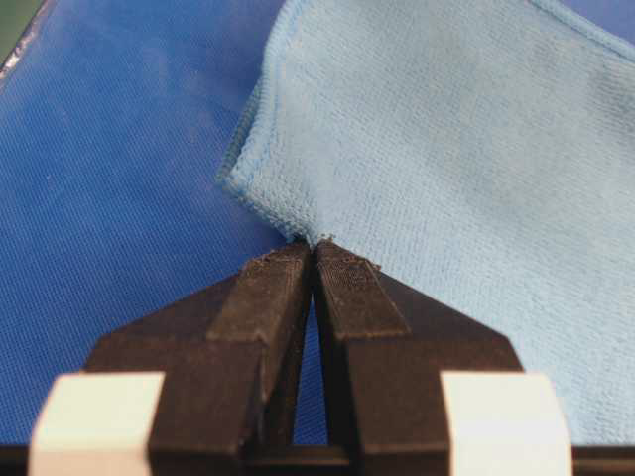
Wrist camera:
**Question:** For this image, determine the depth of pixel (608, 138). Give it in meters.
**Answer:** ~0.237 m.

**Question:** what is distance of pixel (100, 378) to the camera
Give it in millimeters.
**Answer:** ~91 mm.

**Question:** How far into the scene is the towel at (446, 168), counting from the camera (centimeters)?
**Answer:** ~22.6 cm.

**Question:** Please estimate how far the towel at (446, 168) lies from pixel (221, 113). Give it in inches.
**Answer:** ~3.5 in.

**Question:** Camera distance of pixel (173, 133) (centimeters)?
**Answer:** ~24.4 cm.

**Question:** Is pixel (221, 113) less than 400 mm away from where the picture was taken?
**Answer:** Yes.

